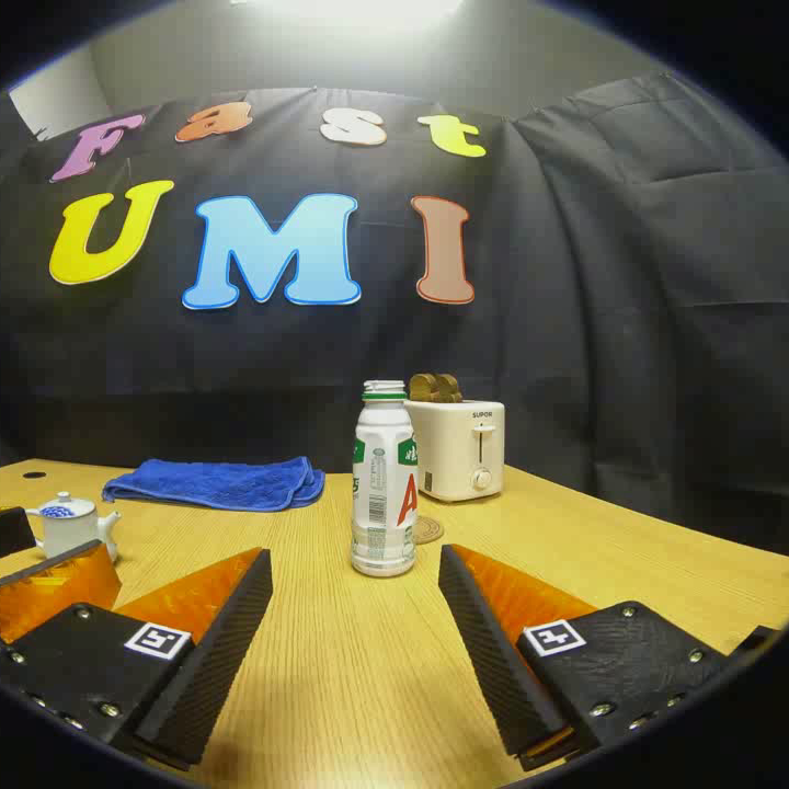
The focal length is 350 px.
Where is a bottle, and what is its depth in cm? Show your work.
Location: (382, 450)
Endpoints: (352, 477), (415, 478)
Span in pixels = √((415 - 352)² + (478 - 477)²) = 63 px
True span ≈ 5.2 cm
Depth = focal length · true span / span in pixels = 350 · 5.2 / 63 = 28.9 cm
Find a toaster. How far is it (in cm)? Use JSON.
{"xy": [456, 425], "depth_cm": 47.7}
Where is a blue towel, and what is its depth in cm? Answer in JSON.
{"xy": [227, 486], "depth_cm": 49.3}
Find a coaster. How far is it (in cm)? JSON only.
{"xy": [426, 533], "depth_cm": 38.4}
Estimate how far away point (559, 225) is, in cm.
67.7
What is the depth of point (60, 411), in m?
0.58
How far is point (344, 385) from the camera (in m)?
0.67
